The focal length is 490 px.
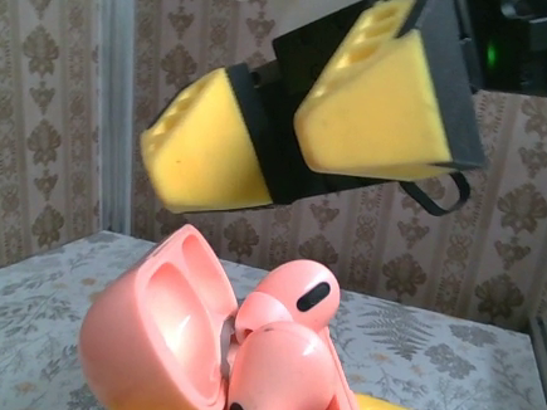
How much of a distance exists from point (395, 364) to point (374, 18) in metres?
0.477

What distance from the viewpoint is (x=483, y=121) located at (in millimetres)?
677

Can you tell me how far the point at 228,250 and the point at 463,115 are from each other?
29.61 inches

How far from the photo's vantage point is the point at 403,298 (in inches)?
30.30

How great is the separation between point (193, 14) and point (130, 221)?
38.9cm

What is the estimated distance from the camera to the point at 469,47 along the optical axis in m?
0.178

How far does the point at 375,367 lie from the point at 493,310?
286 mm

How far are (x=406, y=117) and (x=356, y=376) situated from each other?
1.461 feet

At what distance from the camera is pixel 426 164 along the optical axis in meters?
0.127

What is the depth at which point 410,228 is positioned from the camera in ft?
2.437

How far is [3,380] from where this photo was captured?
0.447m

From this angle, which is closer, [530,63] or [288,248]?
[530,63]

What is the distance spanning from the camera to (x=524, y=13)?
24.8cm

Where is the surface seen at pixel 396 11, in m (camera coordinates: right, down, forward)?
(0.035, -0.055, 0.143)

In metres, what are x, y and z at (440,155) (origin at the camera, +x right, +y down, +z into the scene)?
(0.043, -0.013, 0.126)

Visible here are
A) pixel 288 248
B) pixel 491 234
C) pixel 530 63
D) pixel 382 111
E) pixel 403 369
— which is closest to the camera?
pixel 382 111

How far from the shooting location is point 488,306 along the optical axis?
2.368 feet

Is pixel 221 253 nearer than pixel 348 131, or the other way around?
pixel 348 131

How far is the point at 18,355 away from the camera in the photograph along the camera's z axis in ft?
1.599

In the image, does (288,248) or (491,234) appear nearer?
(491,234)

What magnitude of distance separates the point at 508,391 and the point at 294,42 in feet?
1.581

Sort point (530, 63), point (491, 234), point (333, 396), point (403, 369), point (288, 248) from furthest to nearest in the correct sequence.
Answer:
point (288, 248)
point (491, 234)
point (403, 369)
point (530, 63)
point (333, 396)

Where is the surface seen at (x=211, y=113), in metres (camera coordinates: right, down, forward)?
(-0.023, -0.033, 0.184)
